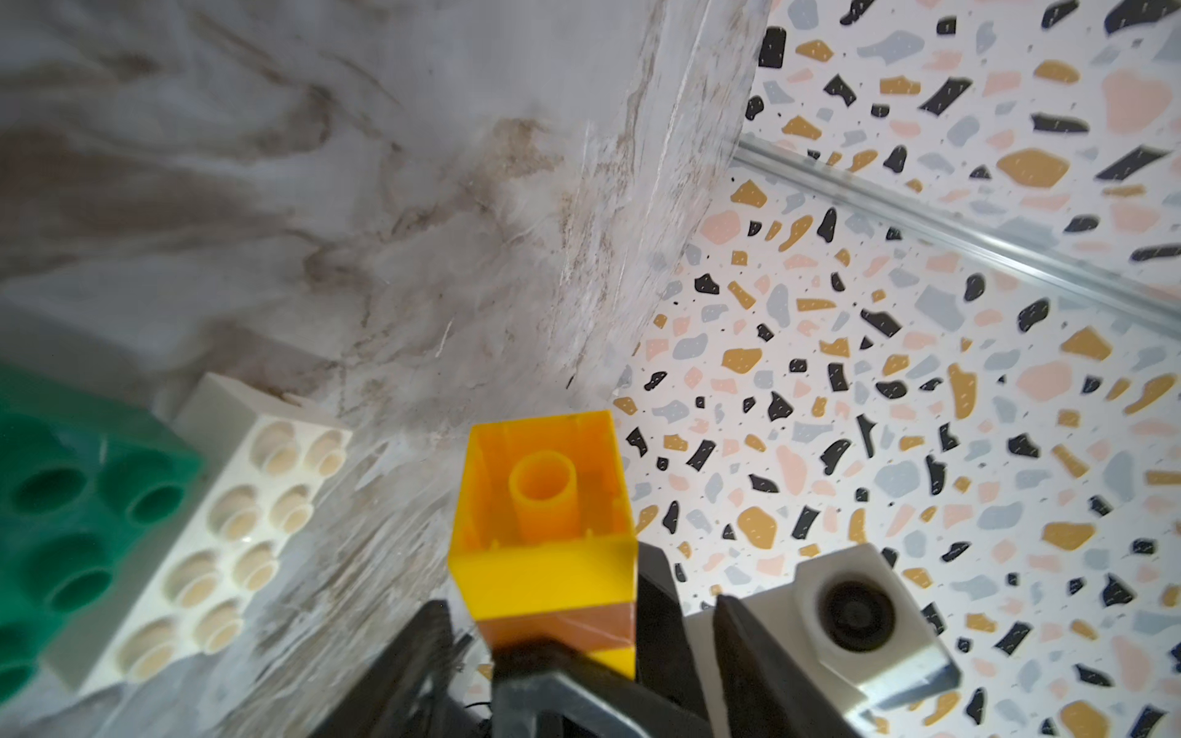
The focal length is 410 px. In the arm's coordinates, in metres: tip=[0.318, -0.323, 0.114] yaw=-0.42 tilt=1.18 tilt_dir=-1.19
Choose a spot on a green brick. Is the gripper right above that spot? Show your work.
Green brick: pixel (100, 472)
Spot straight below the gripper: (325, 438)
Offset right in the picture ≈ -0.020 m
Offset up in the picture ≈ 0.038 m (as if seen from straight overhead; perspective puts the point's pixel below the landing spot)
Picture right, in the arm's axes = (cos(yaw), sin(yaw)) = (cos(-0.42), sin(-0.42)) = (0.913, -0.408)
Picture up, in the arm's axes = (-sin(yaw), cos(yaw)) = (0.408, 0.913)
Move = offset right × picture right + offset up × picture up = -0.020 × (0.913, -0.408) + 0.038 × (0.408, 0.913) = (-0.003, 0.043) m
Goal = tip + move = (0.318, -0.323) + (-0.003, 0.043) = (0.315, -0.280) m
Length of the move = √((-0.003)² + 0.043²) = 0.043 m
Lined up (within 0.02 m)? 0.043 ≥ 0.02, so no
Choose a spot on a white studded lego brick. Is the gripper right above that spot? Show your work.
White studded lego brick: pixel (272, 444)
Spot straight below the gripper: (325, 438)
Offset right in the picture ≈ -0.006 m
Offset up in the picture ≈ 0.015 m
Picture right, in the arm's axes = (cos(yaw), sin(yaw)) = (cos(-0.42), sin(-0.42)) = (0.913, -0.408)
Picture up, in the arm's axes = (-sin(yaw), cos(yaw)) = (0.408, 0.913)
Move = offset right × picture right + offset up × picture up = -0.006 × (0.913, -0.408) + 0.015 × (0.408, 0.913) = (0.001, 0.016) m
Goal = tip + move = (0.318, -0.323) + (0.001, 0.016) = (0.319, -0.307) m
Length of the move = √(0.001² + 0.016²) = 0.016 m
Lined up (within 0.02 m)? 0.016 < 0.02, so yes
